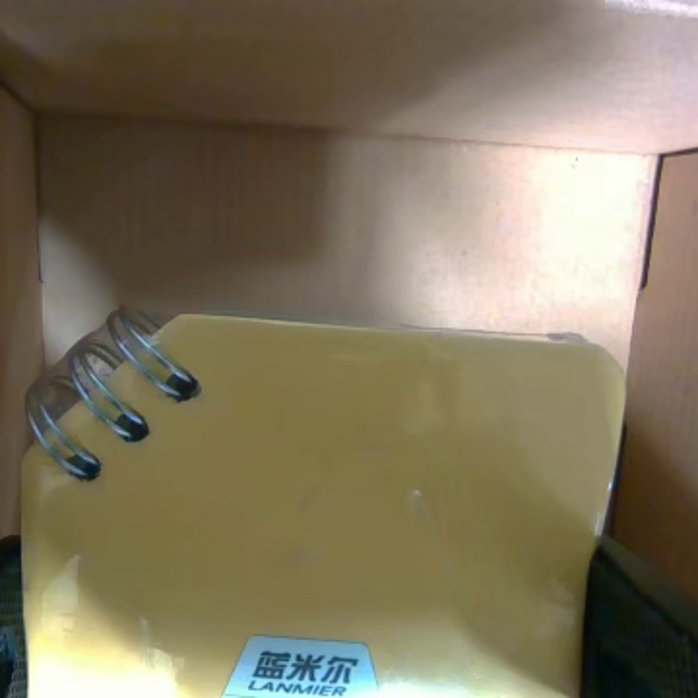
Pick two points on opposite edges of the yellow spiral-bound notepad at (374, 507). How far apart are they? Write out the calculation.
Physical size ≈ 7.6 cm
Edge pixels: (22, 507), (605, 507)
Size in the image = 605 - 22 = 583 px
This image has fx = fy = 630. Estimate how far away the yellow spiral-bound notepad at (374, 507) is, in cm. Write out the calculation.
Distance from the camera = focal length × physical size / size in the image = 630 × 7.6 / 583 = 8.2 cm
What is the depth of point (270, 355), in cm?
8.0
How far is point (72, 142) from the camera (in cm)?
15.9
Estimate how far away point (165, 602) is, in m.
0.082
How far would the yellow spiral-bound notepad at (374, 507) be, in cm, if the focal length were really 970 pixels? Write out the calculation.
Distance from the camera = focal length × physical size / size in the image = 970 × 7.6 / 583 = 12.6 cm
